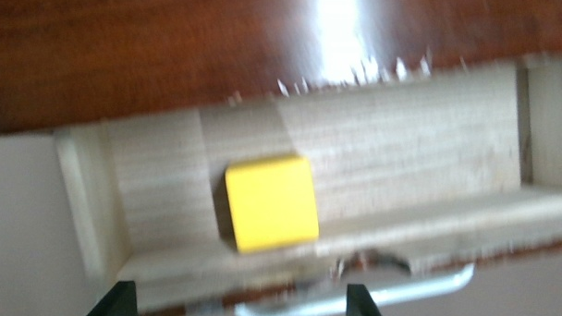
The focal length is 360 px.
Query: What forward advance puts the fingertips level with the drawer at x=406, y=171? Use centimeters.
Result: approx. 10.6 cm
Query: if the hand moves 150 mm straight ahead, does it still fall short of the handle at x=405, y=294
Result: no
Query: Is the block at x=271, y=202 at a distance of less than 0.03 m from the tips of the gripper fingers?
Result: no
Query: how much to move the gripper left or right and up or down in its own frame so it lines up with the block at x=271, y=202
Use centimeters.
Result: 1.3 cm right; 3.0 cm up
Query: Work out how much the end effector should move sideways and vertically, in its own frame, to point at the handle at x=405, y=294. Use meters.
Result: 0.107 m right; 0.042 m down
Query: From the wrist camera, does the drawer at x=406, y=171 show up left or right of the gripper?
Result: right
